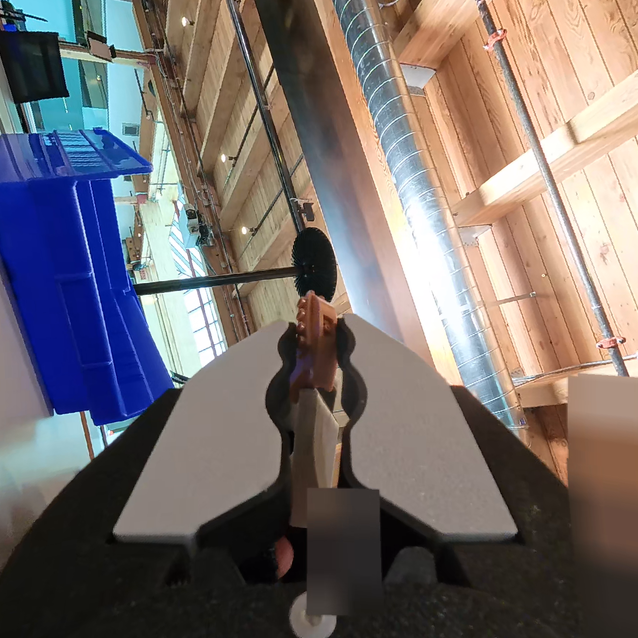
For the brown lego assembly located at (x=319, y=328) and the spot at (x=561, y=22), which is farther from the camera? spot at (x=561, y=22)
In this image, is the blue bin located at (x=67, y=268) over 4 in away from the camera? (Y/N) Y
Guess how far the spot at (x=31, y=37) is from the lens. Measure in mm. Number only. 2549
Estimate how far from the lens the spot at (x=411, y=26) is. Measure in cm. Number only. 273.6
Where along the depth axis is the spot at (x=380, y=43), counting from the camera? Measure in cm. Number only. 252.6
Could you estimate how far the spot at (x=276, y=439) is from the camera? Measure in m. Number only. 0.078
